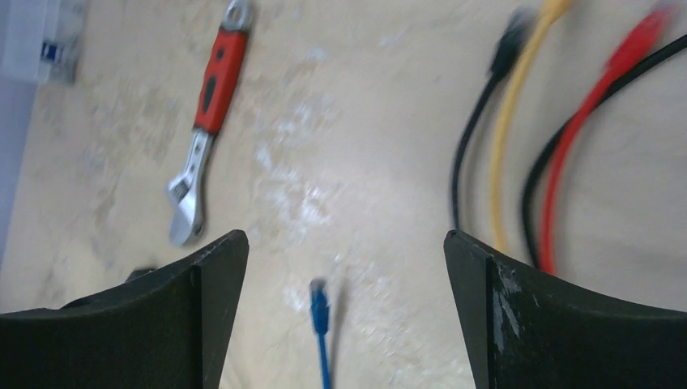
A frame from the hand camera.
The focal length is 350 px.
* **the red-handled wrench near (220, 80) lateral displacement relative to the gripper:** Left by 122 mm
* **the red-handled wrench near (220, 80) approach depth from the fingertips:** 233 mm
